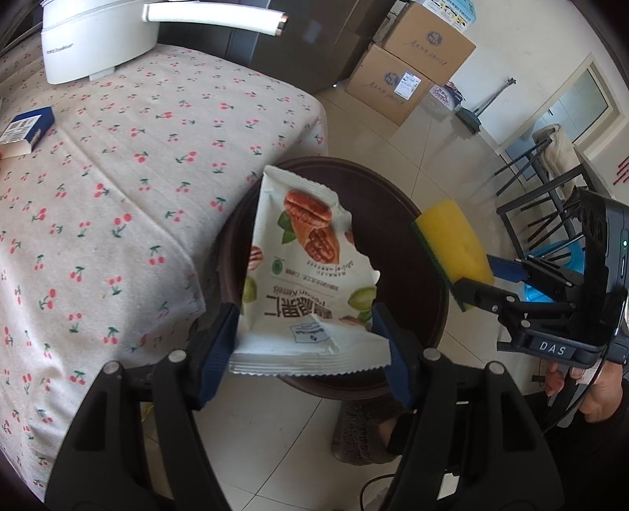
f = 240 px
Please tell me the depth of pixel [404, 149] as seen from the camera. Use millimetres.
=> about 932 millimetres
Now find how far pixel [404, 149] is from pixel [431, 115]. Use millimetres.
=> about 846 millimetres
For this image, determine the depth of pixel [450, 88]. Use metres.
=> about 1.568 metres
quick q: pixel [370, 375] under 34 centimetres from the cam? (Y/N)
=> Y
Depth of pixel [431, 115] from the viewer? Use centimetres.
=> about 138.3 centimetres
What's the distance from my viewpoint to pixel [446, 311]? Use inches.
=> about 9.5 inches
